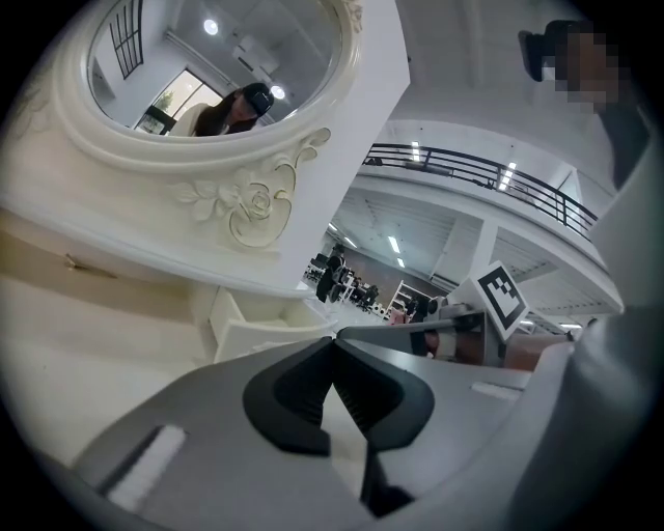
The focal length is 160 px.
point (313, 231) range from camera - 46 centimeters.
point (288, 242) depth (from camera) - 39 centimeters.
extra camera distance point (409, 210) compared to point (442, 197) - 97 centimeters.
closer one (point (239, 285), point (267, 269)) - Point (239, 285).
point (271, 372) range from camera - 6 centimeters.
